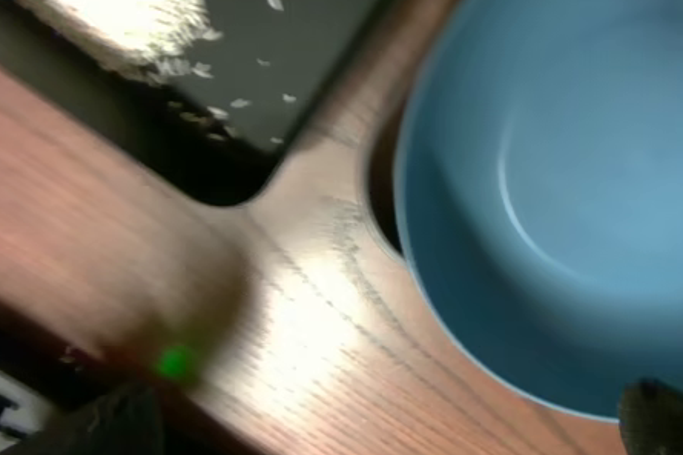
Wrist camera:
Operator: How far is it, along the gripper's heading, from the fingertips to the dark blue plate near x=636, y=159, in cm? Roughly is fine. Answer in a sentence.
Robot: Only counting the approach direction, the dark blue plate near x=636, y=159 is forward of the fingertip plane by 13 cm.
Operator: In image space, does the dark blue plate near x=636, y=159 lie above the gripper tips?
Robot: Yes.
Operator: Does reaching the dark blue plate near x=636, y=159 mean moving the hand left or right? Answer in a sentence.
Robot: In the photo, the dark blue plate near x=636, y=159 is found to the right of the gripper.
